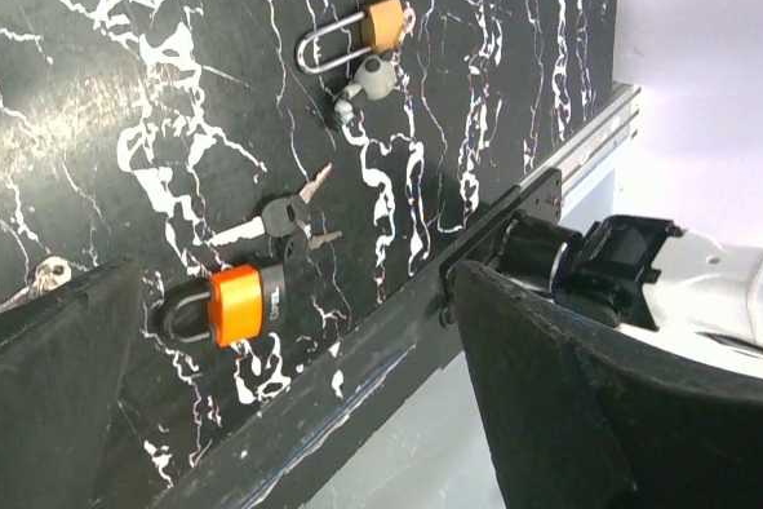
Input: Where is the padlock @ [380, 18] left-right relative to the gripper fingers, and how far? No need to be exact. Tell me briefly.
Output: Roughly 5 centimetres right.
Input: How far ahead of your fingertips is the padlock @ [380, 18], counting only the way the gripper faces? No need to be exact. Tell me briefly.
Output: Close to 22 centimetres.
